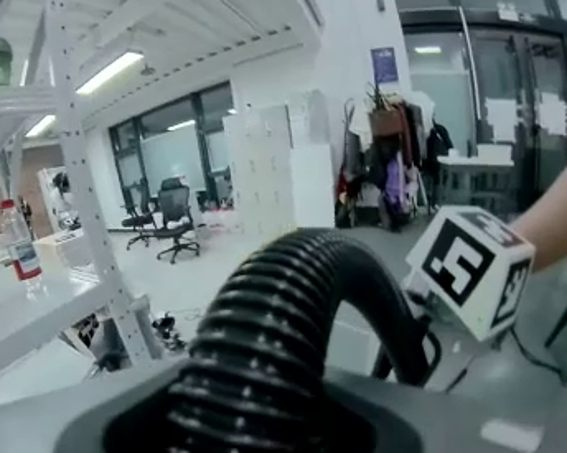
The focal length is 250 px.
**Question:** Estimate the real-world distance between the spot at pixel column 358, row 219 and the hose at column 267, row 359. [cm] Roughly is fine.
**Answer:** About 327 cm.

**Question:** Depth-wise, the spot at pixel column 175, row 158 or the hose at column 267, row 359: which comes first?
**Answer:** The hose at column 267, row 359.

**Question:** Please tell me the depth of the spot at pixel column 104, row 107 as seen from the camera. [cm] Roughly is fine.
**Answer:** About 411 cm.

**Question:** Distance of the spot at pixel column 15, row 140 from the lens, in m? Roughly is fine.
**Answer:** About 0.43 m.

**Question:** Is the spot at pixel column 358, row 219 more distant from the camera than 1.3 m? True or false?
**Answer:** True.

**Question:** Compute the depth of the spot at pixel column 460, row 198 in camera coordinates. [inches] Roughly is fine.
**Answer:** About 116 in.

